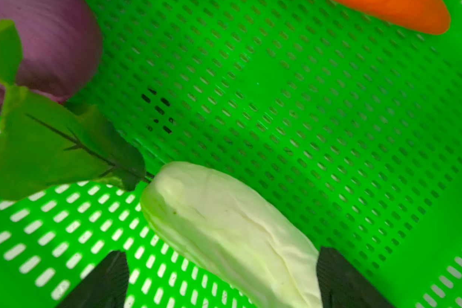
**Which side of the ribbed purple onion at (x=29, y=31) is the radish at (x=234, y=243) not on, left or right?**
left

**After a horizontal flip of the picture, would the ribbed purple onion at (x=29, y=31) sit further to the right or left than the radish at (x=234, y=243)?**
right

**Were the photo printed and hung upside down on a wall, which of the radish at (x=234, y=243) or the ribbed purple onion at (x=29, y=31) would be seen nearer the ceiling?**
the radish

